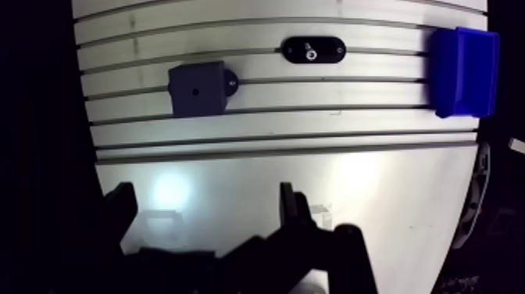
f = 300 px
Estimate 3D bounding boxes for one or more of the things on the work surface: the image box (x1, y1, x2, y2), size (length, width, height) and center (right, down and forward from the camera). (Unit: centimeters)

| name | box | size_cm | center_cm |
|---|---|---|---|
| black oval plate | [281, 36, 346, 63] | [10.4, 4.4, 2.0] | [8.3, -15.8, 46.1] |

